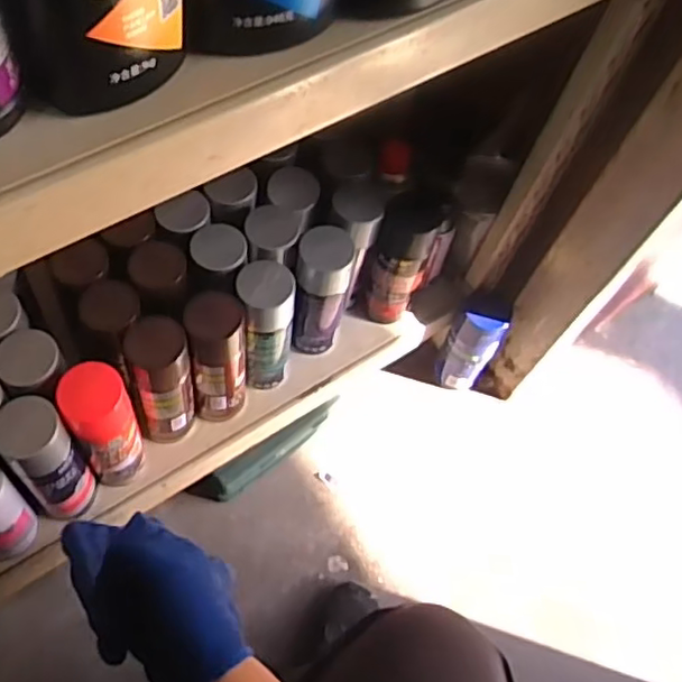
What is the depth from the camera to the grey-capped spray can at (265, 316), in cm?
80.5
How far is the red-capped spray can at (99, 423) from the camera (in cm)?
73.5
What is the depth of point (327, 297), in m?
0.796
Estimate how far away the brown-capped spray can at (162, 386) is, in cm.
76.3
